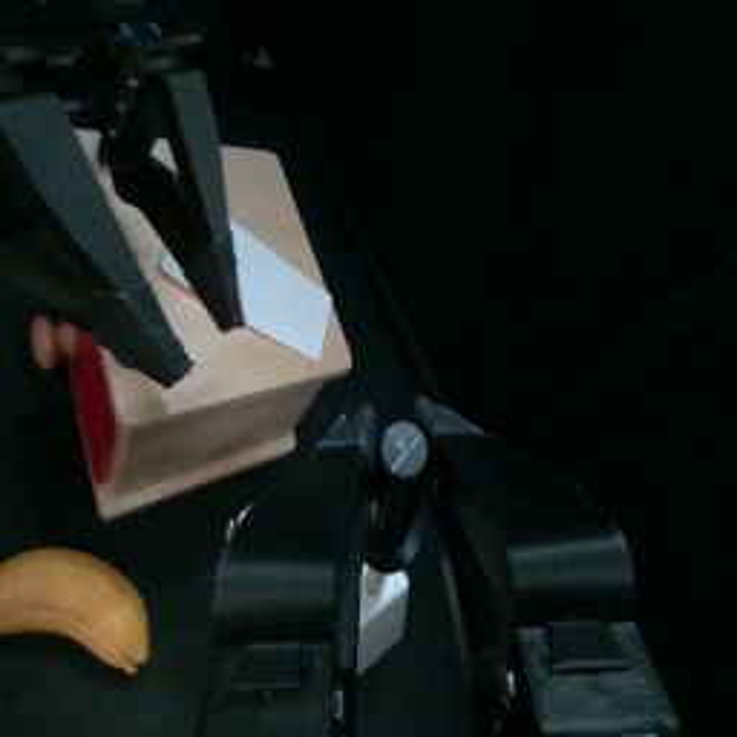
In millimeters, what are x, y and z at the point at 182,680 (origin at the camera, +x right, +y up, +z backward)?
(-111, -140, -266)

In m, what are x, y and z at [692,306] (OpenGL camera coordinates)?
(0.217, 0.030, -0.302)

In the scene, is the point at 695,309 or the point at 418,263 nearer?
the point at 695,309

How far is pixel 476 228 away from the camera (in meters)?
0.408

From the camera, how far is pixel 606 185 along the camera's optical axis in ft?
1.074

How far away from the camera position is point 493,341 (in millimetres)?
415

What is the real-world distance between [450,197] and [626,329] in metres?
0.174

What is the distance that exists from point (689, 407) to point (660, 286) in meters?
0.067

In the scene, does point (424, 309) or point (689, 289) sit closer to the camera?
point (689, 289)

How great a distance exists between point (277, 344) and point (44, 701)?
183 mm

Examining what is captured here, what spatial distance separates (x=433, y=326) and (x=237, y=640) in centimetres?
40.4

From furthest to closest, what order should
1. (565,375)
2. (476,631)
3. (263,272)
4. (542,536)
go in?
(565,375) → (263,272) → (476,631) → (542,536)

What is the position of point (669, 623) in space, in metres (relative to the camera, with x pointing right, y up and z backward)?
(0.233, -0.151, -0.349)

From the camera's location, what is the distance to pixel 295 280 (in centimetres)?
30.6

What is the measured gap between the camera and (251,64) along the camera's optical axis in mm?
559

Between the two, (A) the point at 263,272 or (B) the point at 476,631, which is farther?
(A) the point at 263,272

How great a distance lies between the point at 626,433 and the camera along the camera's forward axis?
1.138 ft

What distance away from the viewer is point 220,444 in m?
0.293

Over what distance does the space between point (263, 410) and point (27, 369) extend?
6.18 inches

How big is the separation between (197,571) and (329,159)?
368mm

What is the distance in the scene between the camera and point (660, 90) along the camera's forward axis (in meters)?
0.293

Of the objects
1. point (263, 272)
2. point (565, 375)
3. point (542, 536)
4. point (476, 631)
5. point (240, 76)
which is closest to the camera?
point (542, 536)

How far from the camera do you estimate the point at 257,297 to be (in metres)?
0.283
